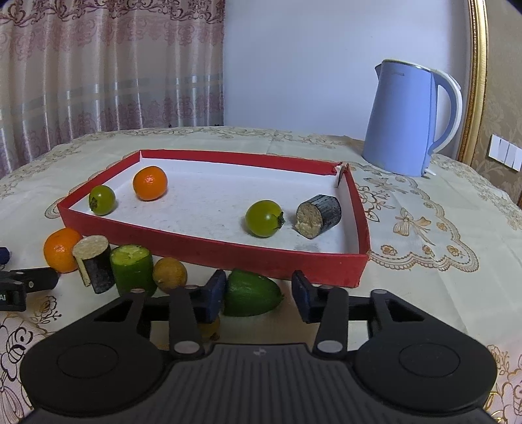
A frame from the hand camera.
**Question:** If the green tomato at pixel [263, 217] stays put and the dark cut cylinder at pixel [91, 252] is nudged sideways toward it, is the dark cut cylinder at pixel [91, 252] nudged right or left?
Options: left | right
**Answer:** right

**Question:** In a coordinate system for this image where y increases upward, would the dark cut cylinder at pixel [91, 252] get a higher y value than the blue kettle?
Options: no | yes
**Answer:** no

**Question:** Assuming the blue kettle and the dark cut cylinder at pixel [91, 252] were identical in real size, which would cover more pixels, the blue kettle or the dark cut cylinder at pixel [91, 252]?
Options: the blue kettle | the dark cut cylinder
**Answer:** the dark cut cylinder

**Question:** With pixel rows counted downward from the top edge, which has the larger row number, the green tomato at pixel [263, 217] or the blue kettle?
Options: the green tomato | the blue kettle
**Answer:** the green tomato

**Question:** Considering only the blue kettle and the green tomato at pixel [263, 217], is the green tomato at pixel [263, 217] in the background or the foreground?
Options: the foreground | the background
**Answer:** the foreground

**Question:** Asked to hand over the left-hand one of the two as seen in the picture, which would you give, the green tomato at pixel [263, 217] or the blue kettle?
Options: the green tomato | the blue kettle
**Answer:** the green tomato

